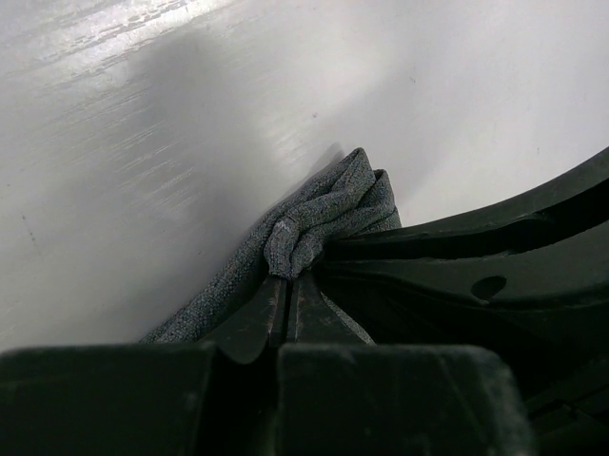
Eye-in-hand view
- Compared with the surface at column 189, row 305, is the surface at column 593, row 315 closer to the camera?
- Yes.
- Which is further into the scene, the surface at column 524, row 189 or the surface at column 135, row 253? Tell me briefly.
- The more distant is the surface at column 524, row 189.
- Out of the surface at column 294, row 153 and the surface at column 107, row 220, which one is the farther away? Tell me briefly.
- That's the surface at column 294, row 153.
